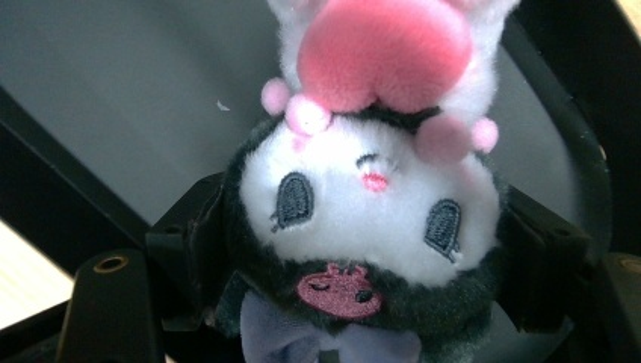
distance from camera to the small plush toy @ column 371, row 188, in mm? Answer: The camera is 58 mm from the small plush toy @ column 371, row 188.
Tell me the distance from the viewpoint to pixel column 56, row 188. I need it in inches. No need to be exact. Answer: The camera is 4 in from pixel column 56, row 188.
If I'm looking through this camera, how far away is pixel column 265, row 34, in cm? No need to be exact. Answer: 11 cm or so.
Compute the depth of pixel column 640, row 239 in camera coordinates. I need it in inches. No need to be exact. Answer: It's roughly 5 in from the lens.
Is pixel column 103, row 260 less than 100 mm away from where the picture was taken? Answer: Yes.
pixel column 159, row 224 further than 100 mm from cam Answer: No.
